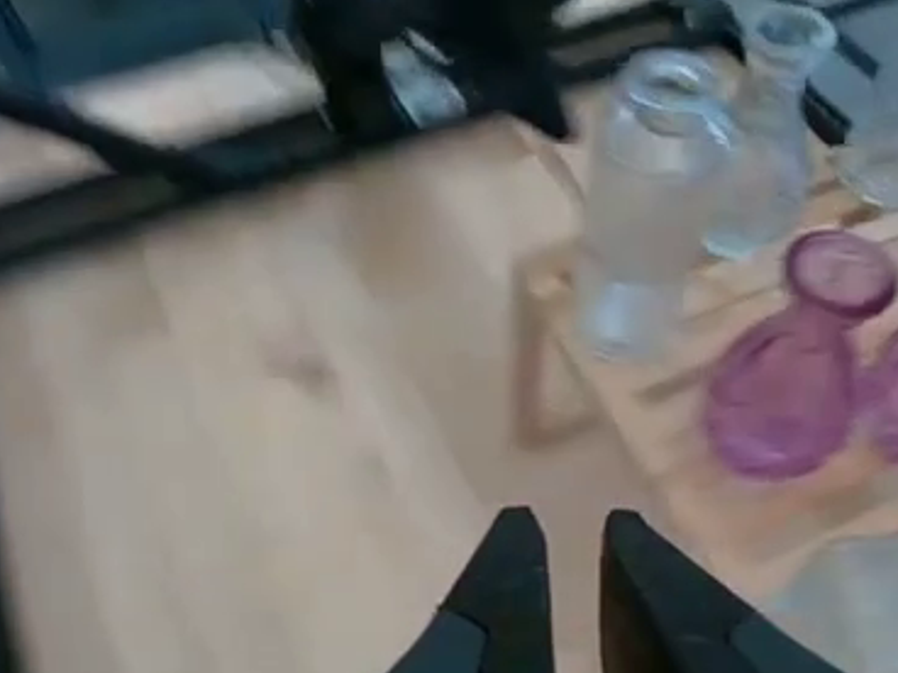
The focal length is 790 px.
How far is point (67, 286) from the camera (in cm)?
61.8
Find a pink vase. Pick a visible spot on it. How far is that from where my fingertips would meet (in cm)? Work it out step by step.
Where the fingertips would meet: at (585, 559), depth: about 10.9 cm
Pink vase: at (782, 410), depth: about 33.5 cm
Ahead = object depth - fingertip depth = 33.5 - 10.9 = 22.6 cm
Right of the fingertips: about 10.5 cm
Down from the fingertips: about -2.5 cm
Distance = sqrt(ahead^2 + right^2 + down^2) = sqrt(22.6^2 + 10.5^2 + (-2.5)^2) = 25.0 cm
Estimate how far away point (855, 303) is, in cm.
30.9
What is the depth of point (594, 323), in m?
0.367
